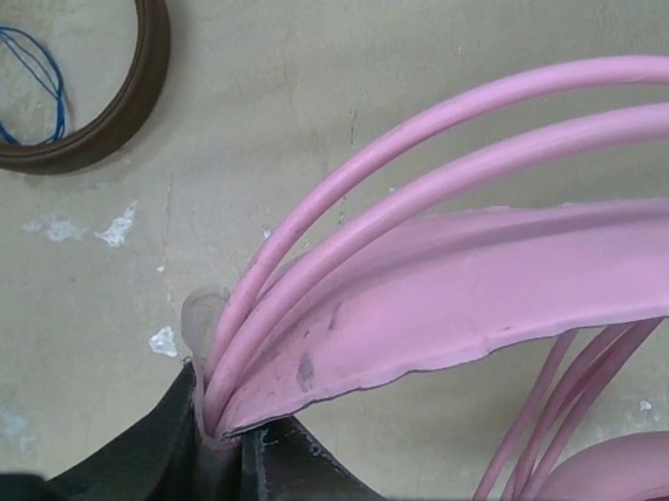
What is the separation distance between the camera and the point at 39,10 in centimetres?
33.6

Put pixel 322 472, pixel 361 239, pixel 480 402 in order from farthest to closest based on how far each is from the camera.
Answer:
pixel 480 402 → pixel 361 239 → pixel 322 472

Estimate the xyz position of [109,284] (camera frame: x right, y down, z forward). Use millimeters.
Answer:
(-131, 20, 329)

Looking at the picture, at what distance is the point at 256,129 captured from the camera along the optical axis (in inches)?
12.86

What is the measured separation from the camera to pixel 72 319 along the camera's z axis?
0.330m

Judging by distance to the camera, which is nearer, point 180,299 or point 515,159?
point 515,159

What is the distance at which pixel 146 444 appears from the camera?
8.8cm

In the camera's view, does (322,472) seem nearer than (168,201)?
Yes

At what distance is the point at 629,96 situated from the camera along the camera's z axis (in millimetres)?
316

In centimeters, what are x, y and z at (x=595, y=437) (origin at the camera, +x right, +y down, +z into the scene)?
(13.1, 9.5, 31.1)

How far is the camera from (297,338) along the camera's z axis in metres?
0.103

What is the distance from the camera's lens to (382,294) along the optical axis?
0.103 metres

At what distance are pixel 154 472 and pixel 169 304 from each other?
26.1 cm

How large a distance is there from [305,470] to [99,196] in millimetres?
290

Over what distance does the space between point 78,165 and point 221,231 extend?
0.295 ft

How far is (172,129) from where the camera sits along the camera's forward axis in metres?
0.329

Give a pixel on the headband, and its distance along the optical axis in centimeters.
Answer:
[526, 273], 10.1 centimeters
